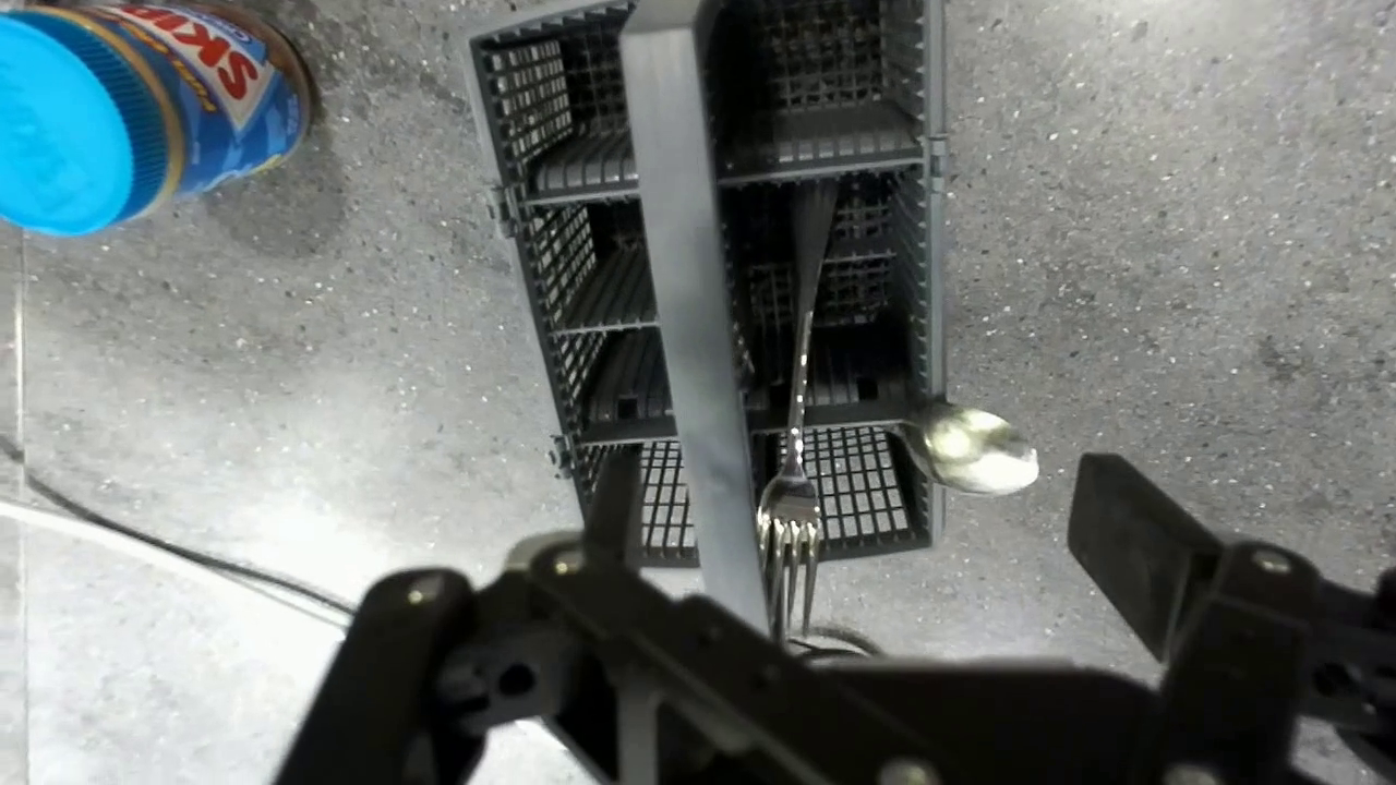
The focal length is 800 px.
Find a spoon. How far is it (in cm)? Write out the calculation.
Pixel: (976, 448)
Endpoints: (897, 436), (1039, 463)
Apparent span = √((1039 − 897)² + (463 − 436)²) = 145 px
Actual span ≈ 5.5 cm
Depth = focal length × actual span ÷ apparent span = 800 × 5.5 ÷ 145 = 30.3 cm
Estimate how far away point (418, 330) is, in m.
0.44
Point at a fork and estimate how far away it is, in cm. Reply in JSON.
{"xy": [791, 503], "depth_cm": 29.3}
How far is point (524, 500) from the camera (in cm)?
48.7
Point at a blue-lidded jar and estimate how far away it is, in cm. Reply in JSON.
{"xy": [218, 99], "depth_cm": 31.7}
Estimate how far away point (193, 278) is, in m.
0.44
